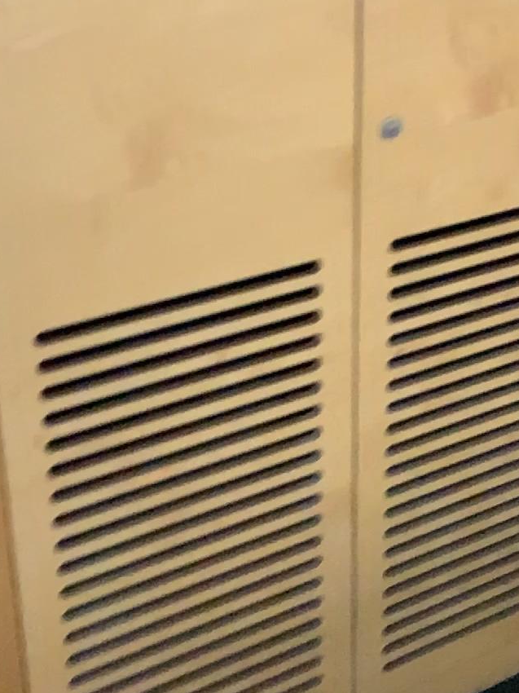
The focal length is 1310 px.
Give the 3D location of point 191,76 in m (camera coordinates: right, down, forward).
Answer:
(-0.08, -0.32, 1.54)

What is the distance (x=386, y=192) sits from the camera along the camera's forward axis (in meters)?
1.77

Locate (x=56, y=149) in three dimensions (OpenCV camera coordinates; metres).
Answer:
(-0.23, -0.22, 1.48)

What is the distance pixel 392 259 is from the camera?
1.82 meters

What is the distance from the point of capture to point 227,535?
1845mm

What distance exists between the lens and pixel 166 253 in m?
1.62

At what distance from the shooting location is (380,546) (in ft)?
6.63

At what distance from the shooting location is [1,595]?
170 cm

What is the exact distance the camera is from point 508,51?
1.79 m

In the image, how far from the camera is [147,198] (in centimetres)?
157

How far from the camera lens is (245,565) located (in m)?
1.89
